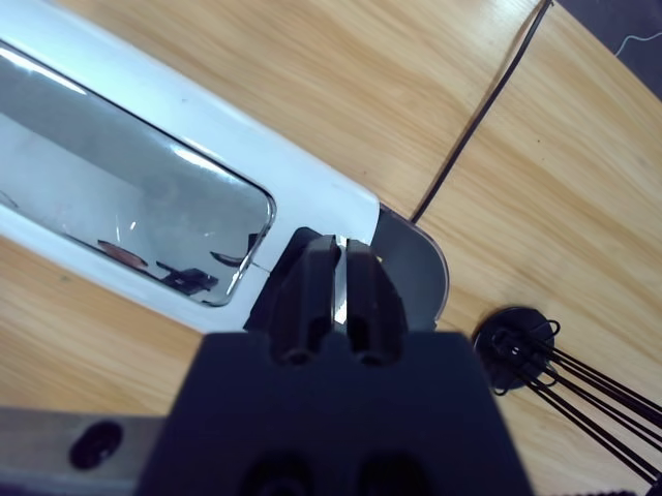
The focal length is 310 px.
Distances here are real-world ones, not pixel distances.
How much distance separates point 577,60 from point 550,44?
38mm

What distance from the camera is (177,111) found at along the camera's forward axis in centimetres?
11.2

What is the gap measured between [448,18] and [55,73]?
0.354m

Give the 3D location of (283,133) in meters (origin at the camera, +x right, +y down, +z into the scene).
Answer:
(-0.057, -0.132, 0.315)

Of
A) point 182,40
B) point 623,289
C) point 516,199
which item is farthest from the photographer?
point 623,289

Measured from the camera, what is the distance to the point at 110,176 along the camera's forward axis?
0.106 m

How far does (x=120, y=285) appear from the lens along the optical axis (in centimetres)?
12.1

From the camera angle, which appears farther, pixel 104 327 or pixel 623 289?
pixel 623 289

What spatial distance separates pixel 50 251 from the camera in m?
0.116

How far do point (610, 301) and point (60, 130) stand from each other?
551 mm

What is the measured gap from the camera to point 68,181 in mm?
105

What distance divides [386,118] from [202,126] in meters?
0.255

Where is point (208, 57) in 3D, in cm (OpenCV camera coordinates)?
(-12.6, -19.8, 29.4)

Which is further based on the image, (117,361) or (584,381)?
(584,381)

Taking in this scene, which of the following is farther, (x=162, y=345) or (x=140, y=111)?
(x=162, y=345)

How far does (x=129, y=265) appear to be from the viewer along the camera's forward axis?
113mm

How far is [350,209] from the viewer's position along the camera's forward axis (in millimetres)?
128

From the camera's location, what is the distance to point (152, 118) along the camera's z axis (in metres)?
0.107

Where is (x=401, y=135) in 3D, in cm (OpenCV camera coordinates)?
(6.7, -13.6, 32.9)

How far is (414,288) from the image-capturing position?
182mm

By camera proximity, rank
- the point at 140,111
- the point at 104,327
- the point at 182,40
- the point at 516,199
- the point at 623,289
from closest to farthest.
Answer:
the point at 140,111 < the point at 182,40 < the point at 104,327 < the point at 516,199 < the point at 623,289

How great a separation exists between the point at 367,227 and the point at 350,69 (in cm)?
25.7

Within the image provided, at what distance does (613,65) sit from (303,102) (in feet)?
1.194
